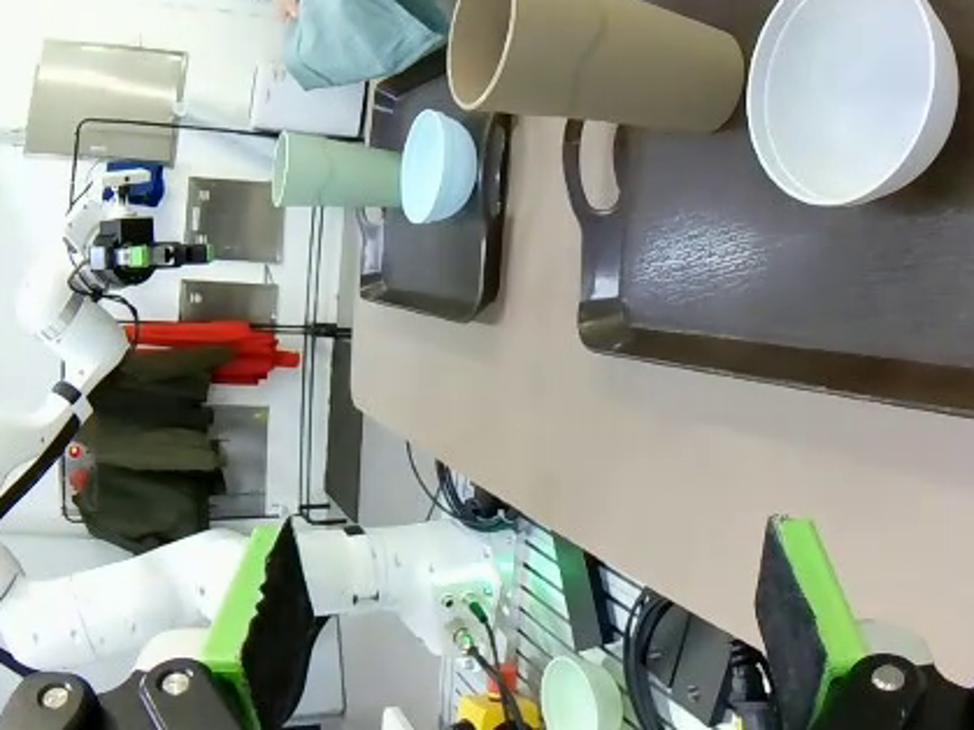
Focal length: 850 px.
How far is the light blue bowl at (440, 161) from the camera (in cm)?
80.9
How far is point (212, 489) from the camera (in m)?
4.07
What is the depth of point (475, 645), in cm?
101.6
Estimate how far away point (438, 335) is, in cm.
91.6
